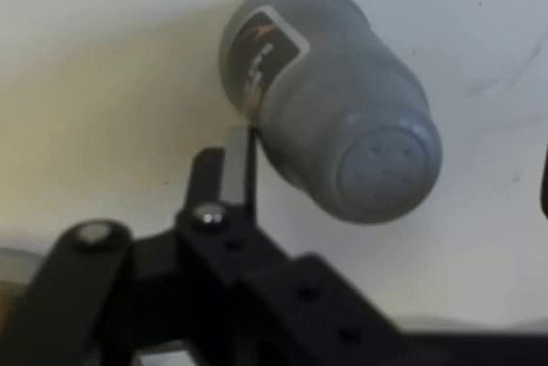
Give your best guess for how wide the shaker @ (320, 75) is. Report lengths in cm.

3.4 centimeters

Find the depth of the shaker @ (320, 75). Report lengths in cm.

14.0 centimeters

